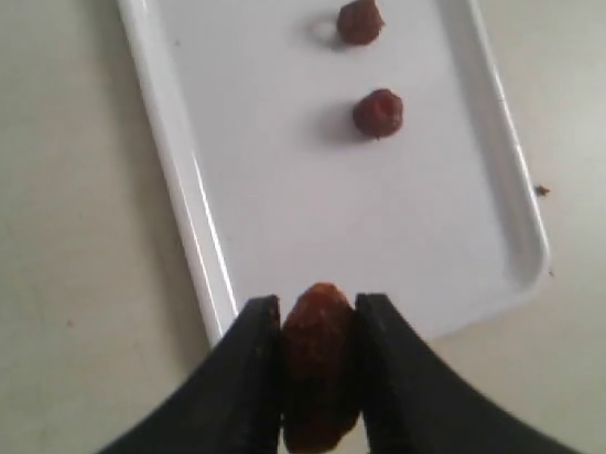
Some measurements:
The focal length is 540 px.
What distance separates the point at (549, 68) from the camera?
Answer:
~33.1 centimeters
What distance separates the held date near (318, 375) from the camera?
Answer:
~10.4 centimeters
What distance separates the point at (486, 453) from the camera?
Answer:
~6.3 centimeters
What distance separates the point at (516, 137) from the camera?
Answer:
~31.5 centimeters
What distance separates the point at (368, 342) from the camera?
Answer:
~10.7 centimeters
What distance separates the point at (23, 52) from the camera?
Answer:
~25.6 centimeters
